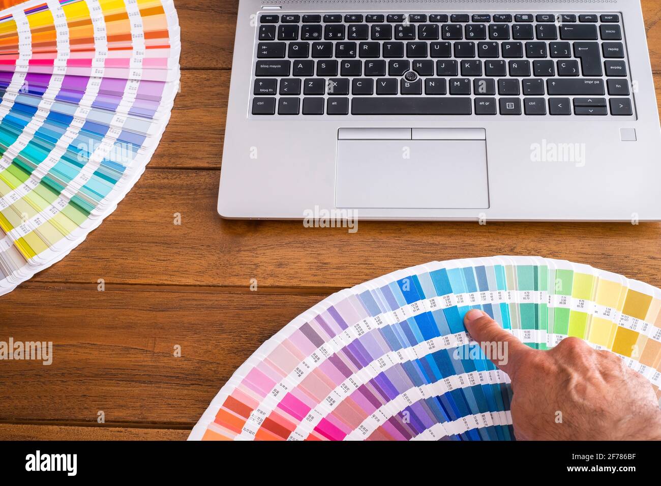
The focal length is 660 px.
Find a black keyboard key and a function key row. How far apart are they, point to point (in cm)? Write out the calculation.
Black keyboard key: at (410, 105), depth: about 50.0 cm
Function key row: at (439, 19), depth: about 52.7 cm
Gap in the image plane: about 8.0 cm
Depth gap = 52.7 - 50.0 = 2.7 cm
Distance = sqrt(gap in the image plane^2 + depth gap^2) = sqrt(8.0^2 + 2.7^2) = 8.4 cm
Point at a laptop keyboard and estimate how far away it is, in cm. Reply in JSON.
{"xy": [441, 65], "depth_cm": 50.9}
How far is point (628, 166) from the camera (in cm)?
47.7
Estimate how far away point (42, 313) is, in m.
0.47
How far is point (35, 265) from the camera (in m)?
0.47
